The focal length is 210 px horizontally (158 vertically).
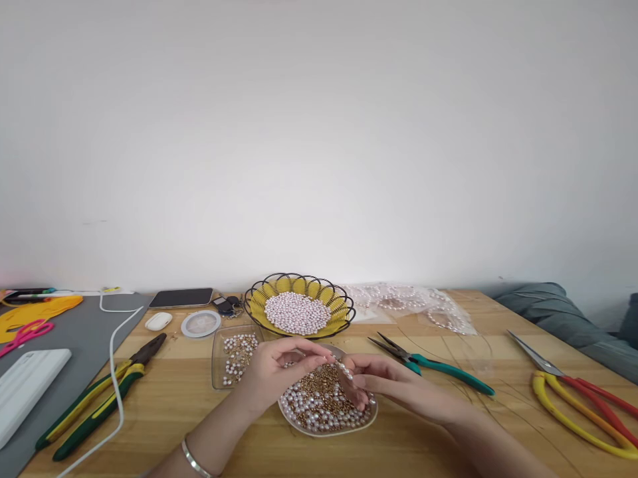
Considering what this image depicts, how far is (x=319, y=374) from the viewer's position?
338mm

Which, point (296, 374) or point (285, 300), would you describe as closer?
point (296, 374)

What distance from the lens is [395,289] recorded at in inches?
22.02

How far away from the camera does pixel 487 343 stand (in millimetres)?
480

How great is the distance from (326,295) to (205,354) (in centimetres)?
29.0

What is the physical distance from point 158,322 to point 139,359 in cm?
9.0

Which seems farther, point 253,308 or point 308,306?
point 308,306

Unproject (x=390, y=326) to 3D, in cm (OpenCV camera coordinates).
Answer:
(13.3, 23.4, 47.5)

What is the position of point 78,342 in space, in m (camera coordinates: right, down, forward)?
(-0.450, 0.268, 0.280)

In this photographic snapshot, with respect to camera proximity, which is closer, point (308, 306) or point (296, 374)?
point (296, 374)

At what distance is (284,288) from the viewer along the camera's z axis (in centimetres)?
50.8

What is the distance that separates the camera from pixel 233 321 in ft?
1.351

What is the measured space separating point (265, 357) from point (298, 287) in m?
0.277

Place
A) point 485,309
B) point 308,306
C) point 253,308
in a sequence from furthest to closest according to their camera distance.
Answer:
point 485,309 → point 308,306 → point 253,308

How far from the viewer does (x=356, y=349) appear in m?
0.397

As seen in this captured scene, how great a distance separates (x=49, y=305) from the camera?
0.331 meters

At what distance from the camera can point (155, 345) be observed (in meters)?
0.311

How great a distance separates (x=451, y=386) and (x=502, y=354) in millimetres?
139

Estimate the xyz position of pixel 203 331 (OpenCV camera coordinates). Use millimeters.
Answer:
(-231, 252, 371)

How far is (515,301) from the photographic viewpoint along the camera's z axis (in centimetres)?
62.5

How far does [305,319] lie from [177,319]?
0.279 metres

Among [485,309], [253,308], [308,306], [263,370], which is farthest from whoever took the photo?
[485,309]

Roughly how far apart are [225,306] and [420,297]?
0.438 m
